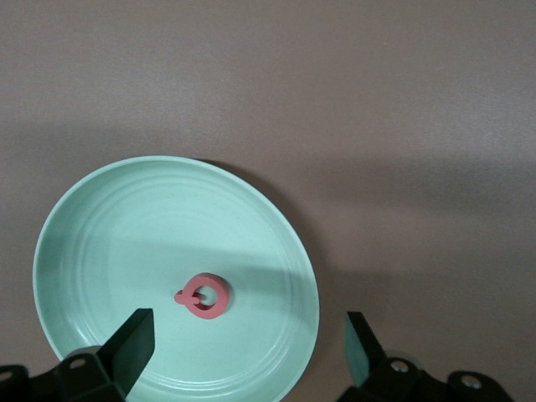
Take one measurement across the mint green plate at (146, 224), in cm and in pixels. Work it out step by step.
True size ≈ 19.4 cm
Edge pixels: (33, 278), (314, 278)
Size in pixels = 314 - 33 = 281 px
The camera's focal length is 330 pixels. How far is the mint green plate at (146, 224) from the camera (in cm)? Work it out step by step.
Depth = focal length · true size / size in pixels = 330 · 19.4 / 281 = 22.8 cm
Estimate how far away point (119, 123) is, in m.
0.226
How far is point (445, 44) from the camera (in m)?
0.195
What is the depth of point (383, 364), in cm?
10.7
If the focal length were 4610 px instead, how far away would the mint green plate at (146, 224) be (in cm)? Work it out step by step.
Depth = focal length · true size / size in pixels = 4610 · 19.4 / 281 = 318.3 cm
